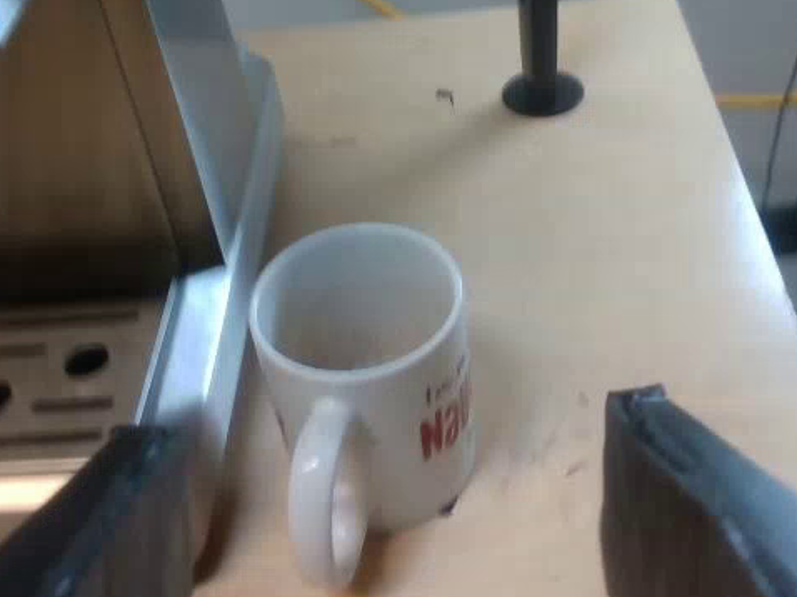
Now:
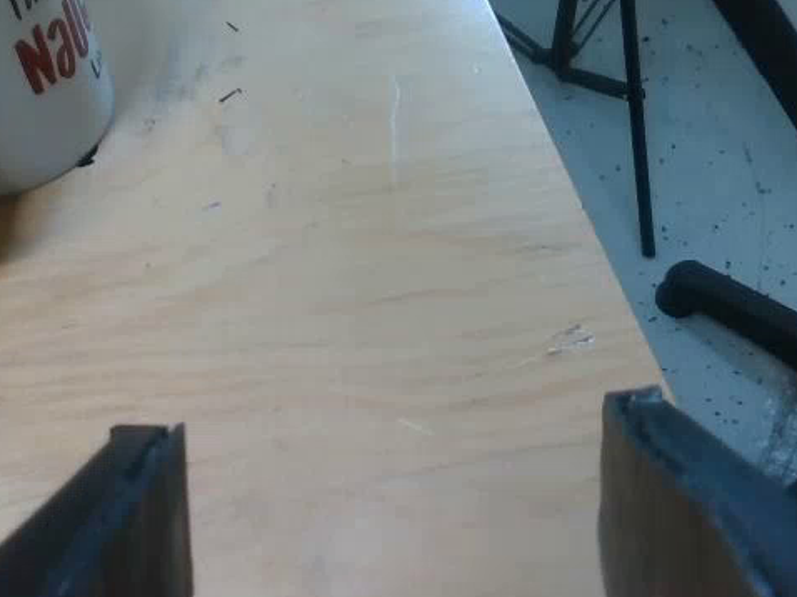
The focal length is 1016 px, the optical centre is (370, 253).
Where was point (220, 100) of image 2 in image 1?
[567, 473]
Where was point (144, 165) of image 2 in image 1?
[496, 524]
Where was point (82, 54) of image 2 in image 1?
[463, 425]
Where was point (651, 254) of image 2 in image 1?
out of view
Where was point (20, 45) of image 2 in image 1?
[424, 424]
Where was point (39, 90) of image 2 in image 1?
[427, 457]
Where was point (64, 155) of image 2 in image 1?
[431, 506]
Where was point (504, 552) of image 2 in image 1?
out of view
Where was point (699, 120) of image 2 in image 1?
out of view
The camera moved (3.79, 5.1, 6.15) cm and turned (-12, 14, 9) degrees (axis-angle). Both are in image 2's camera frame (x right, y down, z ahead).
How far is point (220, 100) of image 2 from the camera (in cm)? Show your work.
In image 1: (567, 473)
Lens distortion: small
Without the rotation = (567, 473) rotated by (12, -14, -9) degrees = (329, 242)
Parallax in y = 242 - 100 = 142 px
Pixels from centre = 242 - 253 = -11 px
Depth = (focal length · move down - pixels from centre · move ahead) / parallax = (1016 · 5.1 - (-11) · 6.15) / 142 = (5181.6 - (-67.65)) / 142 = 5249.25 / 142 = 37.0 cm
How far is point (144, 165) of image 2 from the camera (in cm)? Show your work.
In image 1: (496, 524)
Lens distortion: small
Without the rotation = (496, 524) rotated by (12, -14, -9) degrees = (270, 302)
Parallax in y = 302 - 165 = 137 px
Pixels from centre = 302 - 253 = 49 px
Depth = (focal length · move down - pixels from centre · move ahead) / parallax = (1016 · 5.1 - 49 · 6.15) / 137 = (5181.6 - 301.35) / 137 = 4880.25 / 137 = 35.6 cm
